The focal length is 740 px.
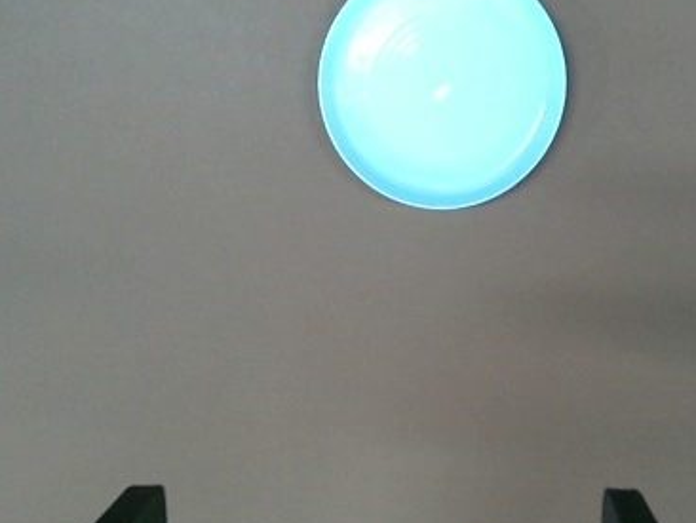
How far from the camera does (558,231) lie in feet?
1.864

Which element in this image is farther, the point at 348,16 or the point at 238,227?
the point at 238,227

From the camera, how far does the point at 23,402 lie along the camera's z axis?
69.2 cm

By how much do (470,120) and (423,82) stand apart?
0.151ft

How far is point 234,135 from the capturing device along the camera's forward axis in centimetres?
59.9

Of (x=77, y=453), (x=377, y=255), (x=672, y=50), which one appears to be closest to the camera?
(x=672, y=50)

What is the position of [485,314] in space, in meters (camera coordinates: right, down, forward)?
(0.113, 0.043, 0.594)

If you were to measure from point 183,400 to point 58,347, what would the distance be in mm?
119

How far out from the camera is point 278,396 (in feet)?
2.116

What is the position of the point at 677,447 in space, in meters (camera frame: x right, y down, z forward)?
(0.275, 0.156, 0.590)

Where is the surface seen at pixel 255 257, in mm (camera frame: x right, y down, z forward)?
(-74, -3, 620)

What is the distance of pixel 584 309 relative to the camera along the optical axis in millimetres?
578

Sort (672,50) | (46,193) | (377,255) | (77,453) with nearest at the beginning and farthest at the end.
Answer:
(672,50) < (377,255) < (46,193) < (77,453)

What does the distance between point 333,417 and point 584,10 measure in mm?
387

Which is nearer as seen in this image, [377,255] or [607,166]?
[607,166]

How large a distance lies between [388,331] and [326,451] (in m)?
0.124

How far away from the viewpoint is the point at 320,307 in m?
0.619

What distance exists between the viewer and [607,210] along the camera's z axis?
0.557 m

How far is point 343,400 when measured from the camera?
2.083 ft

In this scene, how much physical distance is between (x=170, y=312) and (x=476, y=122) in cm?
30.3

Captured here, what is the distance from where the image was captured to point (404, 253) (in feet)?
1.955

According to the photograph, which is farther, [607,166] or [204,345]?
[204,345]

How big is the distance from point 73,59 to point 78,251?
0.158m
